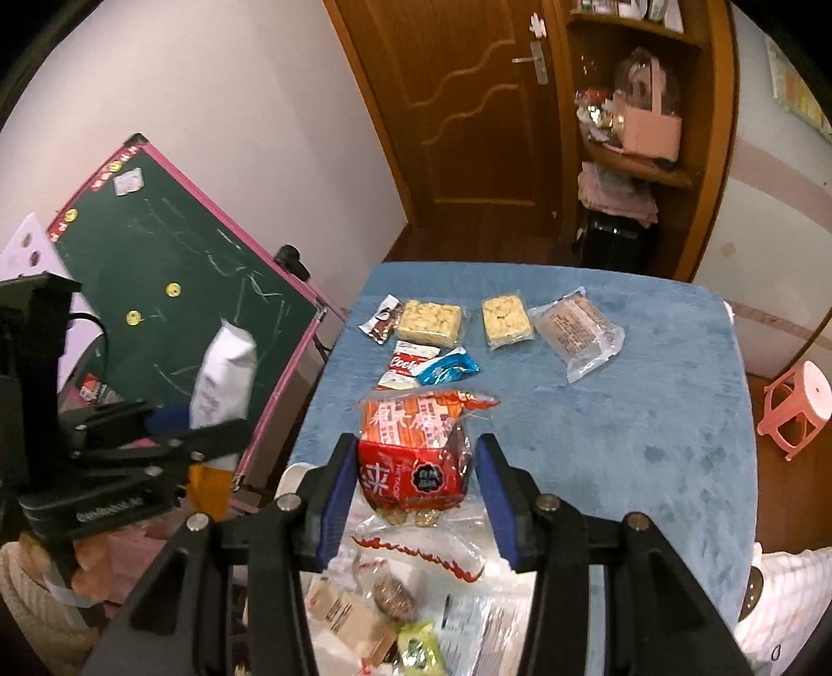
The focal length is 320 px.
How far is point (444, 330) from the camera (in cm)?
43.7
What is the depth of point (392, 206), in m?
1.539
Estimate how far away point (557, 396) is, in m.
0.371
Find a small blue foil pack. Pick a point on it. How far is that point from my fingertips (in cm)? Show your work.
Where the fingertips would meet: at (419, 445), depth ≈ 12.9 cm
Small blue foil pack: at (452, 367), depth ≈ 41.2 cm
Forward = object depth − fingertip depth = 41.2 − 12.9 = 28.3 cm
Right of the fingertips ≈ 4.4 cm
Down from the fingertips ≈ -2.5 cm
Distance = √(forward² + right² + down²) = √(28.3² + 4.4² + (-2.5)²) = 28.7 cm
